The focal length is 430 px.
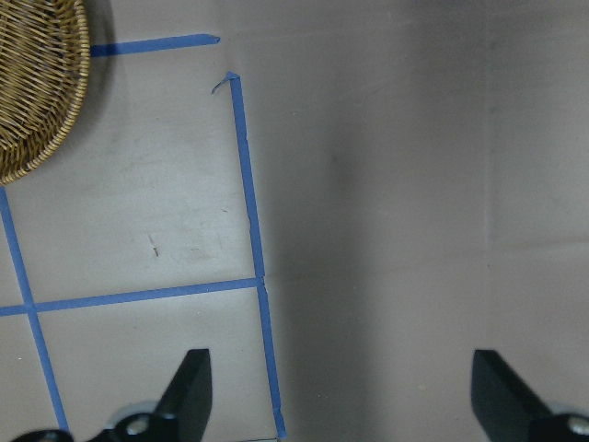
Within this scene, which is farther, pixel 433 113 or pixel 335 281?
pixel 335 281

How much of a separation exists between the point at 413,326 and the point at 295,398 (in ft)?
0.50

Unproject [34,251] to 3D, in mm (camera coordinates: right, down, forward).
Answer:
(-264, 31, 422)

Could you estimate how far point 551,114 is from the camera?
415 mm

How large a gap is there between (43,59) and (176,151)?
0.14 m

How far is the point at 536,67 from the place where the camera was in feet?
1.32

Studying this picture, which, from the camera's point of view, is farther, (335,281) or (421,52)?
(335,281)

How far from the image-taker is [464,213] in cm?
43.5

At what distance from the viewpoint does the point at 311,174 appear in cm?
41.8

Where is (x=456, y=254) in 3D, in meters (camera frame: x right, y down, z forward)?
(0.159, 0.035, 0.446)

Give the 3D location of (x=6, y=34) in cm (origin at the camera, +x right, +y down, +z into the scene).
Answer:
(-25.5, -16.0, 36.7)

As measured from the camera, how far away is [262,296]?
1.460ft

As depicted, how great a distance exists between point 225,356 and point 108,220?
186mm

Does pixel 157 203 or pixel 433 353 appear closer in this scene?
pixel 157 203

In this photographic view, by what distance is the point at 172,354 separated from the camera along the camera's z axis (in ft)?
1.50

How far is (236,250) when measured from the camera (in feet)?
1.42

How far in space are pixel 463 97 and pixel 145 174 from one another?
0.31m

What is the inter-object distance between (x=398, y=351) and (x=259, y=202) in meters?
0.22

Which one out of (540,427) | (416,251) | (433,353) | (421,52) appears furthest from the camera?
(433,353)

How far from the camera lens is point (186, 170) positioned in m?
0.41

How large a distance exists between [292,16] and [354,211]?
0.621ft

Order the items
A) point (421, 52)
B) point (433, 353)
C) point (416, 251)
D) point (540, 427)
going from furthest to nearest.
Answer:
point (433, 353), point (416, 251), point (421, 52), point (540, 427)

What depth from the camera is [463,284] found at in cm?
45.5
